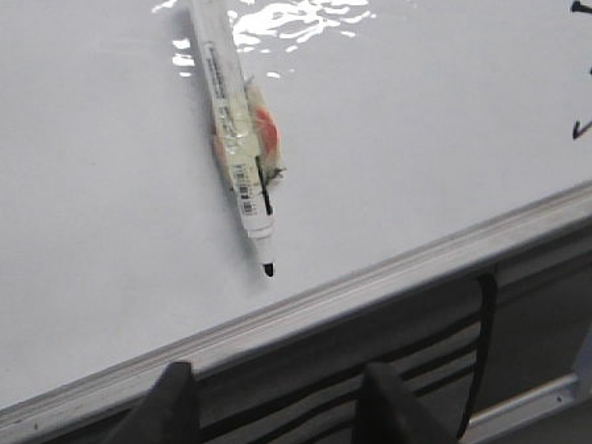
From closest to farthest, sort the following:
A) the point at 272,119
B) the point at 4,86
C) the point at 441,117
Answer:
the point at 4,86, the point at 272,119, the point at 441,117

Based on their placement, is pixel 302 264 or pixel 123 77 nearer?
pixel 123 77

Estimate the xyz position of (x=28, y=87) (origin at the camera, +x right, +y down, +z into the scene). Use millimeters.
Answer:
(-115, -58, 277)

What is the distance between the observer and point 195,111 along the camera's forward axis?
29.7 centimetres

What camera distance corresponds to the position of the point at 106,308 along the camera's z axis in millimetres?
307

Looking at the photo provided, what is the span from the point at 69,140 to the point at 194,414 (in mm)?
210

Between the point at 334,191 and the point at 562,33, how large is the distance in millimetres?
139

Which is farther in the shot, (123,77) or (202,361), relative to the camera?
(202,361)

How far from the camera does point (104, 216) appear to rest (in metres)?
0.297

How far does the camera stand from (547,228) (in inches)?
13.84

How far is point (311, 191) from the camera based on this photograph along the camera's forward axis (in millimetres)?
319

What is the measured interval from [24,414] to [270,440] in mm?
225

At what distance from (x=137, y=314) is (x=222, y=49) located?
132mm

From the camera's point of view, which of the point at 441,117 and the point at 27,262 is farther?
the point at 441,117

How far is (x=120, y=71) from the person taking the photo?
0.935 feet

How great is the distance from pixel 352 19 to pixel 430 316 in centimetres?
23.1

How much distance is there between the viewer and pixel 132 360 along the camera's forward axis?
1.041 ft

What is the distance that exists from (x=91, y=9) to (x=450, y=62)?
0.169 m

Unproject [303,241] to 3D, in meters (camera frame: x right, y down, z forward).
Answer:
(0.004, 0.010, 0.324)

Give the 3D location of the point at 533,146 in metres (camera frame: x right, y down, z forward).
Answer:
(0.123, -0.039, 0.343)

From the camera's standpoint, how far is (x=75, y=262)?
298 mm

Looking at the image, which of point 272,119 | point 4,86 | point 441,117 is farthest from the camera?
point 441,117

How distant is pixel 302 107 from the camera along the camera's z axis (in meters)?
0.308
